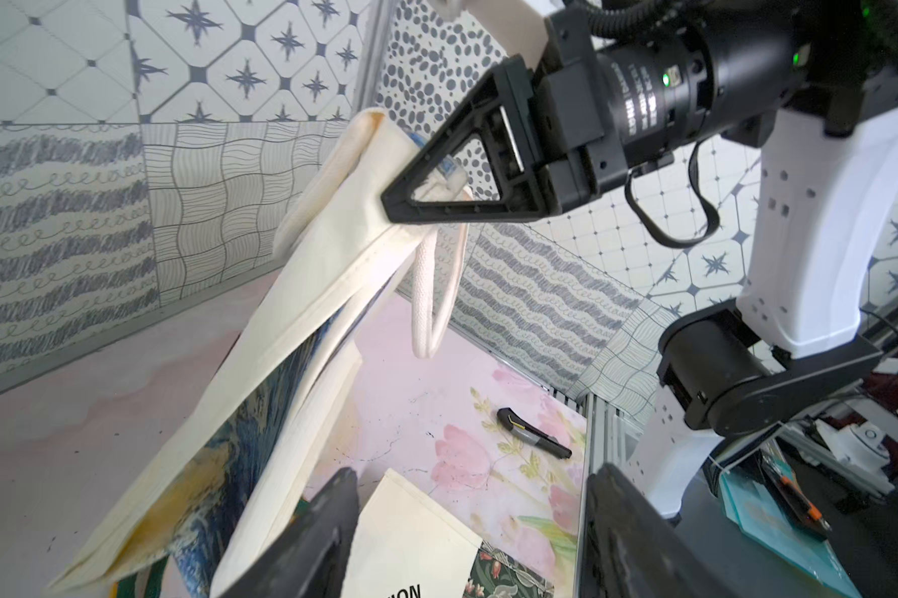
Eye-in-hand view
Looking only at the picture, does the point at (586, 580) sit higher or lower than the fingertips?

lower

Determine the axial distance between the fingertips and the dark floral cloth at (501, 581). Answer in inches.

approximately 6.1 in

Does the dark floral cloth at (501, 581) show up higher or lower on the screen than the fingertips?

lower

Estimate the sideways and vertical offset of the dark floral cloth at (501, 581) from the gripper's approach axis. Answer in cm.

right: 3.0 cm; down: 38.8 cm

